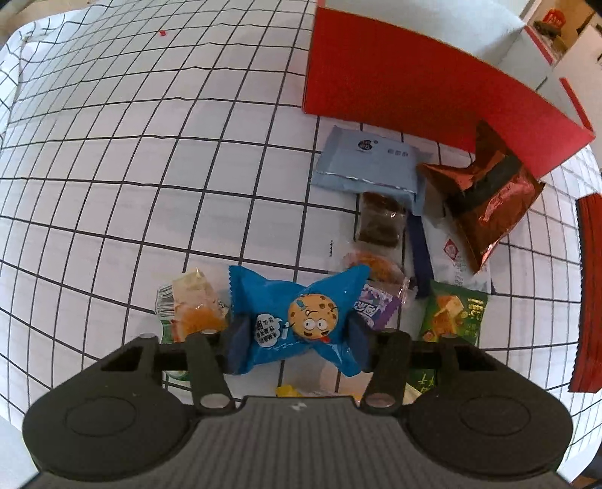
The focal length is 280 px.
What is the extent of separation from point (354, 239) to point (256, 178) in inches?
3.34

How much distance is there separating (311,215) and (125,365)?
0.510 feet

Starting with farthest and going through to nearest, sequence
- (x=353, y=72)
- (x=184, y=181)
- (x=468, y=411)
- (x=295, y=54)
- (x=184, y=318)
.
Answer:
(x=295, y=54), (x=184, y=181), (x=353, y=72), (x=184, y=318), (x=468, y=411)

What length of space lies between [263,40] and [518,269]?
354 millimetres

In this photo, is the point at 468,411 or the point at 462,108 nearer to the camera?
the point at 468,411

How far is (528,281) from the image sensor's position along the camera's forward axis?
0.201m

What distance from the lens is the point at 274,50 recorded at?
0.246 meters

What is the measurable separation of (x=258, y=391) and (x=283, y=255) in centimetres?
9.3

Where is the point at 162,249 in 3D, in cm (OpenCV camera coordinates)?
(-9.7, -0.1, 18.6)

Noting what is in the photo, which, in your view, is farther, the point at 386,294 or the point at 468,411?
the point at 386,294

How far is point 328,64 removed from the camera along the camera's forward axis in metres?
0.163

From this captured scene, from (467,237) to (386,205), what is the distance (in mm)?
65

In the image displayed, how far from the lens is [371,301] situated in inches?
6.94

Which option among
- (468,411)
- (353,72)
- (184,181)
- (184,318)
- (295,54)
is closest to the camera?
(468,411)

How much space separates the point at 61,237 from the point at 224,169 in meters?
0.159

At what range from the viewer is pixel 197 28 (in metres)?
0.255

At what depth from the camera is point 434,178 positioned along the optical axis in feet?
0.593

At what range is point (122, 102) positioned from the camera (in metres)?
0.219

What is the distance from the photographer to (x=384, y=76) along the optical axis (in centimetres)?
16.5

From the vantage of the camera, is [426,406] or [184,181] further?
[184,181]

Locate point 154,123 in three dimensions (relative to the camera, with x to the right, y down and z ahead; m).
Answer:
(-0.129, -0.115, 0.213)

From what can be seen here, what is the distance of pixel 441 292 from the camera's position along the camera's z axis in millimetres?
171

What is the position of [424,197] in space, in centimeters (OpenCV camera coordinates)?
(9.1, -3.9, 18.8)
